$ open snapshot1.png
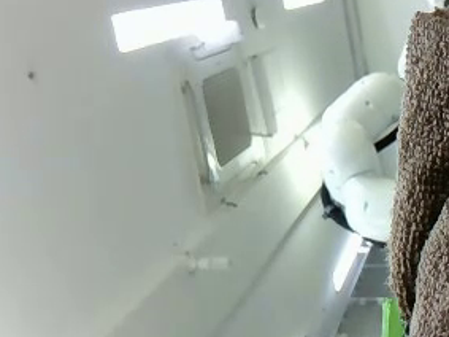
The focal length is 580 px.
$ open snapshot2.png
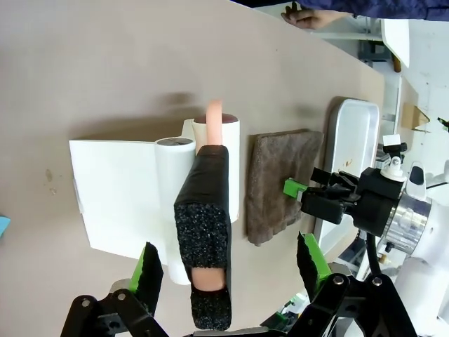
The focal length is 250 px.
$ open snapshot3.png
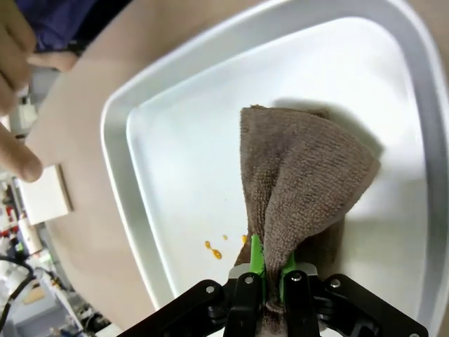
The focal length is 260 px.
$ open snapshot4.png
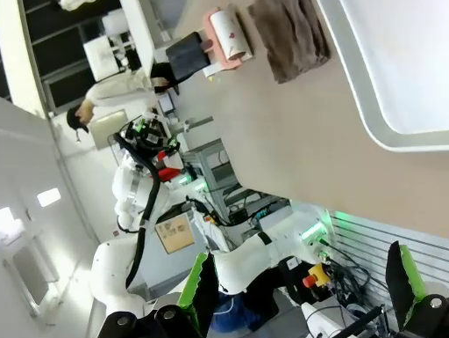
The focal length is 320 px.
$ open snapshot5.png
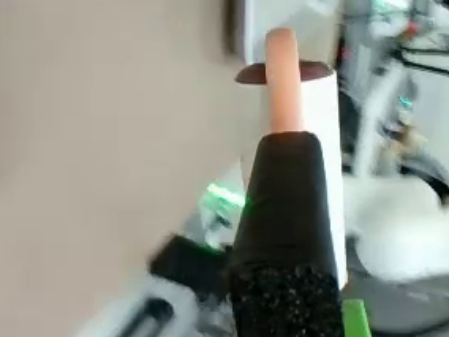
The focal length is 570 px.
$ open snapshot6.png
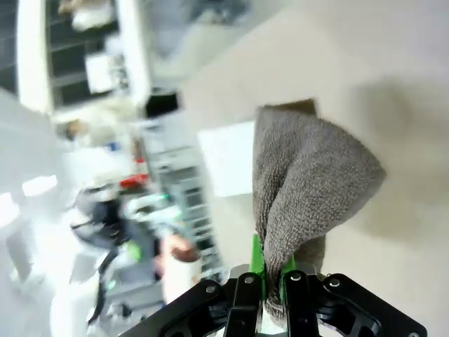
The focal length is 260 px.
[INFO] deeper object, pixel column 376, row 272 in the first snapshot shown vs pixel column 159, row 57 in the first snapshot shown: pixel column 376, row 272 in the first snapshot shown
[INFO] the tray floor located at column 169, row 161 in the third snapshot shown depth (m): 0.23
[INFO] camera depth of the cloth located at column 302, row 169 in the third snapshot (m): 0.12
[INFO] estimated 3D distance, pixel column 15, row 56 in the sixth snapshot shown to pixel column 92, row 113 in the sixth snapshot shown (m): 2.40
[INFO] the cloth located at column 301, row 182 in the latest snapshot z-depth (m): 0.12
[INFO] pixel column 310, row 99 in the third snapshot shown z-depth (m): 0.14
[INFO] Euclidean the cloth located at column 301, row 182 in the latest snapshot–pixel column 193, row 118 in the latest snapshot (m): 0.63
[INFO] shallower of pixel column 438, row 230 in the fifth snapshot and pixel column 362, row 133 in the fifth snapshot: pixel column 438, row 230 in the fifth snapshot
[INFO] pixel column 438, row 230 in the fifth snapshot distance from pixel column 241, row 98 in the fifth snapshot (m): 0.40
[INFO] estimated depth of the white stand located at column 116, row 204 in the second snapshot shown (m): 0.19
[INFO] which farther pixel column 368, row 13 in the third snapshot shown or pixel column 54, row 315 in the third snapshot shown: pixel column 54, row 315 in the third snapshot shown
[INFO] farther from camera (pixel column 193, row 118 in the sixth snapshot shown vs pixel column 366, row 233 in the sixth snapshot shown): pixel column 193, row 118 in the sixth snapshot shown
